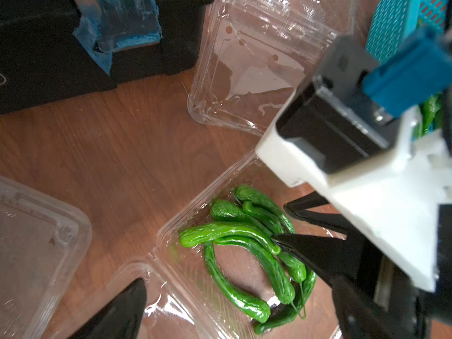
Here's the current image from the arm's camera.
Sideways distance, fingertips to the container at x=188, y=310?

5.4 centimetres left to line up with the container at x=188, y=310.

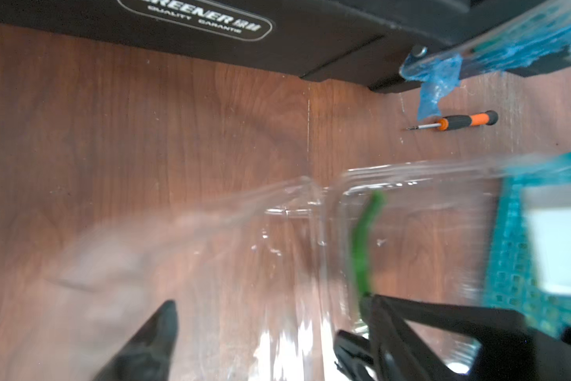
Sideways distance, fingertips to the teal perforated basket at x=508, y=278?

22.8 centimetres right to line up with the teal perforated basket at x=508, y=278.

